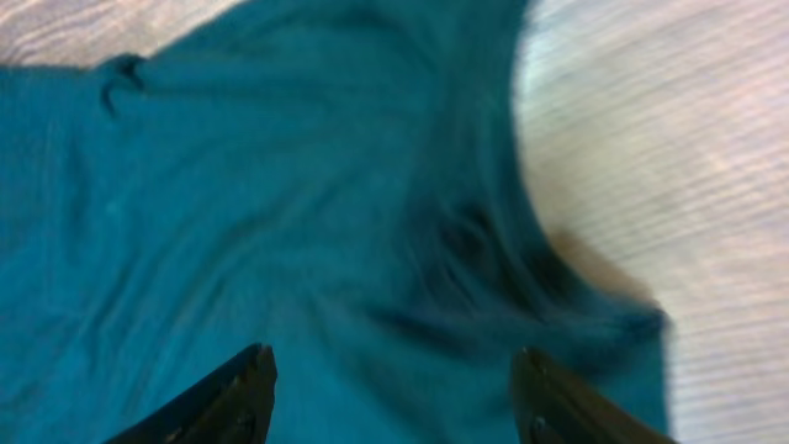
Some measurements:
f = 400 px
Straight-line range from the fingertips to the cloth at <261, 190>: 12.8 centimetres.
